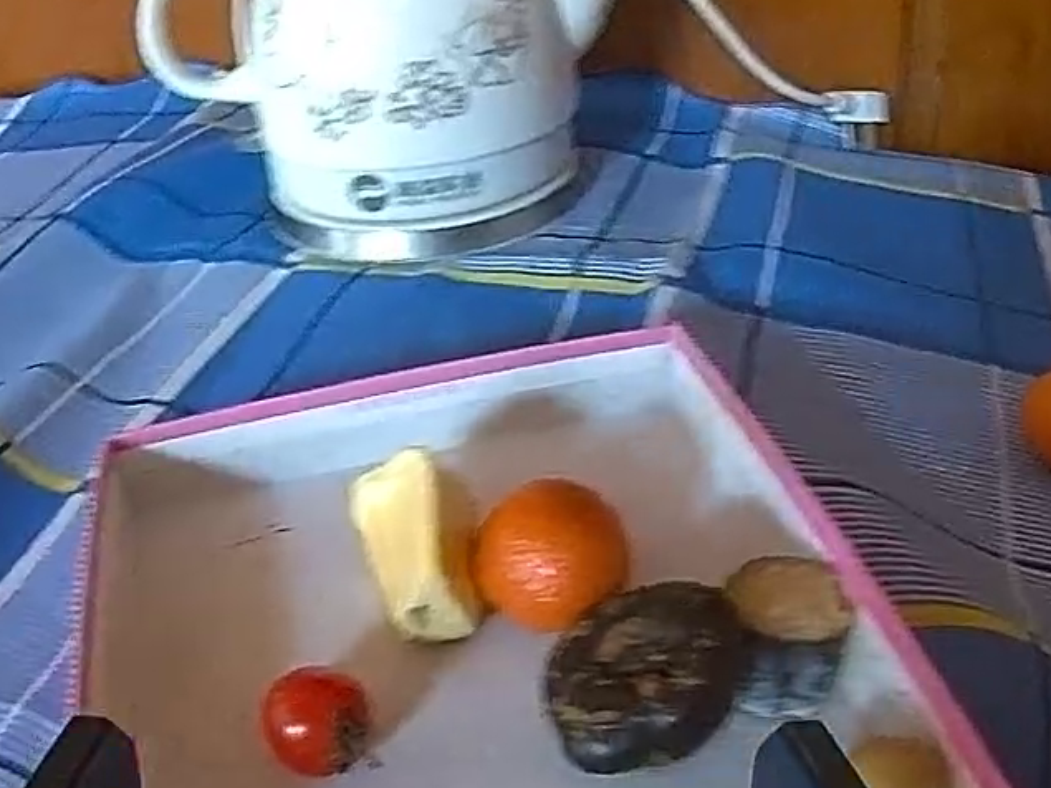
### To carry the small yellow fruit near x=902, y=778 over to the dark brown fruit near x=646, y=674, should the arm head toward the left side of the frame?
yes

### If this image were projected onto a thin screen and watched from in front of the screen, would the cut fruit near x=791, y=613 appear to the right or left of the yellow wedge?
right

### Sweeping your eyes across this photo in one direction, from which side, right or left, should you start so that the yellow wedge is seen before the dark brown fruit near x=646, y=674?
left

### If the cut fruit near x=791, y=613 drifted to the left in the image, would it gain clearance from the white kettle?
no

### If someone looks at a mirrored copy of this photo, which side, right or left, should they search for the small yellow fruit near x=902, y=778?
left

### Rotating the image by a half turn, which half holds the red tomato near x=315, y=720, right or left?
right

